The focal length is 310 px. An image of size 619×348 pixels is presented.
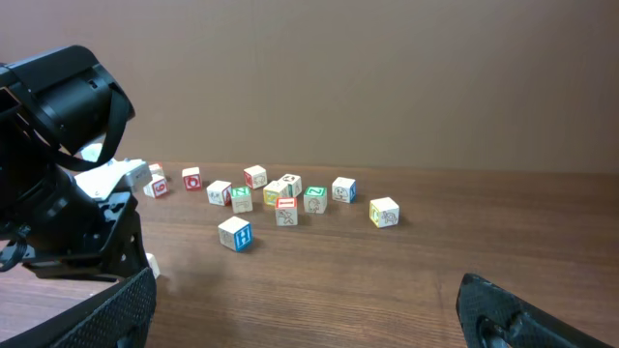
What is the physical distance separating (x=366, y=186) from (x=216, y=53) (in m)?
0.369

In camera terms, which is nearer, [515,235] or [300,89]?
[515,235]

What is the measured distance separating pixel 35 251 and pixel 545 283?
490mm

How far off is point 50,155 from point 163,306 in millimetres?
187

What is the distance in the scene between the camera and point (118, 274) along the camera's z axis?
27.7 centimetres

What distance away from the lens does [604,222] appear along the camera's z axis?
0.427 meters

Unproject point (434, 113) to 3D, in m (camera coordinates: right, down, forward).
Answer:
(0.230, -0.107, 0.561)

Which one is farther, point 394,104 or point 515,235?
point 394,104

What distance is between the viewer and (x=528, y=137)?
0.551m

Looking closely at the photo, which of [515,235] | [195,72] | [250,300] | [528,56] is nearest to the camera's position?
[250,300]

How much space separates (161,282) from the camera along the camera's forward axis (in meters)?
0.360

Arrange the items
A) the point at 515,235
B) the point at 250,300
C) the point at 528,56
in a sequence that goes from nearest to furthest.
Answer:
the point at 250,300 < the point at 515,235 < the point at 528,56

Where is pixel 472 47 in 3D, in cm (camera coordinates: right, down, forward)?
(26.9, -20.3, 50.5)

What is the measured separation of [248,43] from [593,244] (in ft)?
1.943

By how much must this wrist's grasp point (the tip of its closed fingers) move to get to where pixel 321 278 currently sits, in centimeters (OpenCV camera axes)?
(1.7, 8.5, 26.1)

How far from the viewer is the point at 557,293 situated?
1.056 ft

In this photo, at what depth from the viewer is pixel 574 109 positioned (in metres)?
0.518

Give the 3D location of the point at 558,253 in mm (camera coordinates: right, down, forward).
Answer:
(305, 98, 376)

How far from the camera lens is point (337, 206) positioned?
498mm

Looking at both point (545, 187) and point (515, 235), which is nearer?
point (515, 235)

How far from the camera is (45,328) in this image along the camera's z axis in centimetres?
6.1

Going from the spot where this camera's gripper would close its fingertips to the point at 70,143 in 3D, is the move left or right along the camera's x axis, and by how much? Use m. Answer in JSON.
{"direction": "left", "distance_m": 0.170}

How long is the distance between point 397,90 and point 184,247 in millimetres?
430

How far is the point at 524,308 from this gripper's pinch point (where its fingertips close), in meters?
0.055

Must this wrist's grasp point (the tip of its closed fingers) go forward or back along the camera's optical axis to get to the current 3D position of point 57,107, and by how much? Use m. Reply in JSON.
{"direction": "forward", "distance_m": 0.122}

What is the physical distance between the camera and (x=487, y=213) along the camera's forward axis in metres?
0.462

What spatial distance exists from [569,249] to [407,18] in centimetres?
39.7
